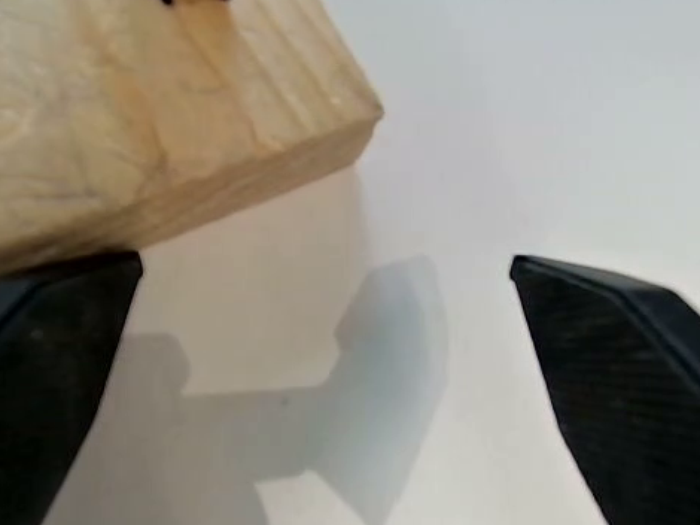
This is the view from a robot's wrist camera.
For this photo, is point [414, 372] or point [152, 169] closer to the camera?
point [152, 169]
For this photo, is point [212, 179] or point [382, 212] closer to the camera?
point [212, 179]
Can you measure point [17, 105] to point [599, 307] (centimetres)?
10.0
